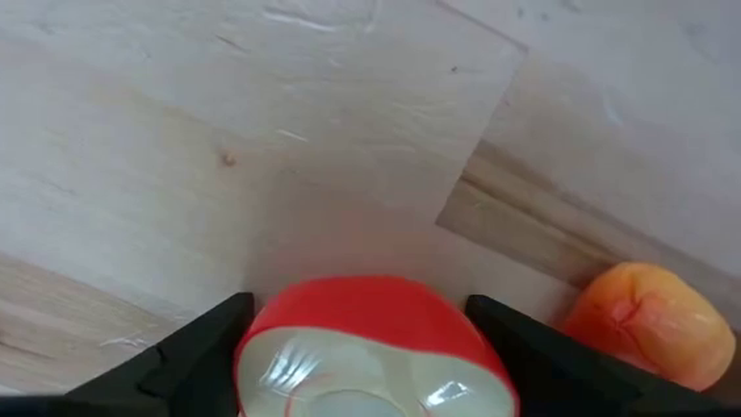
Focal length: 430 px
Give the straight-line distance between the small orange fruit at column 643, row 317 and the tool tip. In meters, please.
0.060 meters
